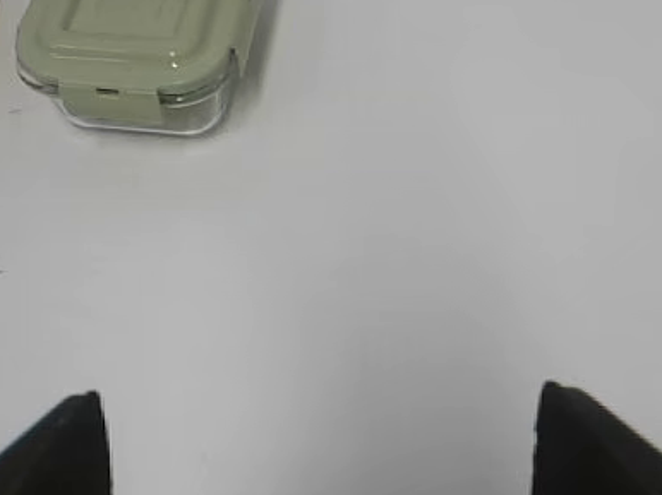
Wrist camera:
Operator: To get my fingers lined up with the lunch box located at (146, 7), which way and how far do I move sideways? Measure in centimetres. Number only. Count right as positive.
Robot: -7.4
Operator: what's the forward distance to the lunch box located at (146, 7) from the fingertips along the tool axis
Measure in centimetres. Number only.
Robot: 30.9
